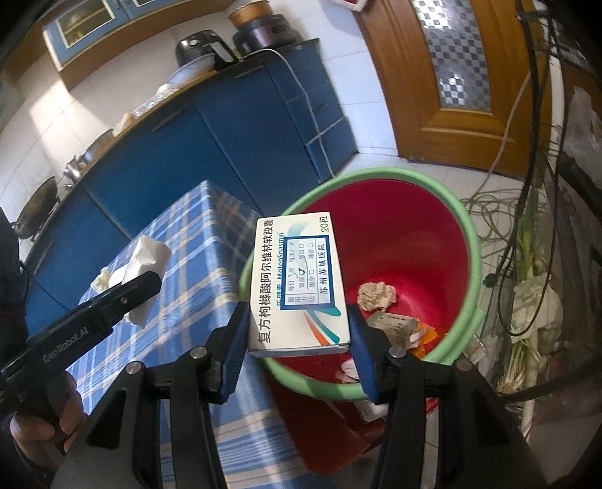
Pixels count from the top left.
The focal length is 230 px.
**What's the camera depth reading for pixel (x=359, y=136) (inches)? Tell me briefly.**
The distance between the lens and pixel (x=359, y=136) is 49.4 inches.

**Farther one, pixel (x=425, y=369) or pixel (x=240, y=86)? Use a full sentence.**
Looking at pixel (x=425, y=369) and pixel (x=240, y=86), the one further back is pixel (x=240, y=86).

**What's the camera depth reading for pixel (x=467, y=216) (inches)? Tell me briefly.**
Judging by eye, pixel (x=467, y=216) is 6.4 inches from the camera.

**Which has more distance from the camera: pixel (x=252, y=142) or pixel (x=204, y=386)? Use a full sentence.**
Measured from the camera, the farther of pixel (x=204, y=386) and pixel (x=252, y=142) is pixel (x=252, y=142).

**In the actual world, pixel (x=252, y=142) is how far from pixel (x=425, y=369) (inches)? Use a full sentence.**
Measured point to point, pixel (x=252, y=142) and pixel (x=425, y=369) are 37.8 inches apart.

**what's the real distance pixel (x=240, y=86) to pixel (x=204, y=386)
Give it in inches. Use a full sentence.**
The segment joining pixel (x=240, y=86) and pixel (x=204, y=386) has a length of 38.5 inches.

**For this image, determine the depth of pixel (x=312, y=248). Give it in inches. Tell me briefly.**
Measured from the camera, pixel (x=312, y=248) is 5.2 inches away.

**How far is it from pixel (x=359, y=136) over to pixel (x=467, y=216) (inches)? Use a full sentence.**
The direct distance between pixel (x=359, y=136) and pixel (x=467, y=216) works out to 50.9 inches.

